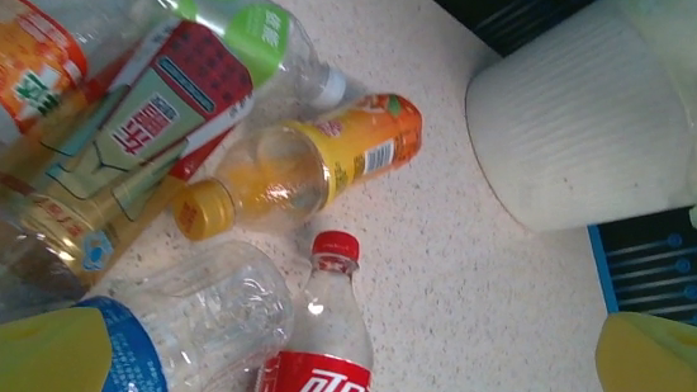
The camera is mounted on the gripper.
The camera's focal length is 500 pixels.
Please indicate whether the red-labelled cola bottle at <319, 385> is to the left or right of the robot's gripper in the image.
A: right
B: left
B: left
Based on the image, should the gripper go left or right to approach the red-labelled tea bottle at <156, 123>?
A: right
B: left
B: left
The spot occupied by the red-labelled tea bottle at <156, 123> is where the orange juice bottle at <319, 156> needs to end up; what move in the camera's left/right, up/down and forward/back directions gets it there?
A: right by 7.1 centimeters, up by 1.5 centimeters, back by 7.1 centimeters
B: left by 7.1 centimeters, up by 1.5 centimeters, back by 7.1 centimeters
B: left by 7.1 centimeters, up by 1.5 centimeters, back by 7.1 centimeters
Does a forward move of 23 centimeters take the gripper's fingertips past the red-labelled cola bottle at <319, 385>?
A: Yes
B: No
A: Yes
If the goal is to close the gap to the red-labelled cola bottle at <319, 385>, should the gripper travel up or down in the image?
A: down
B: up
A: down
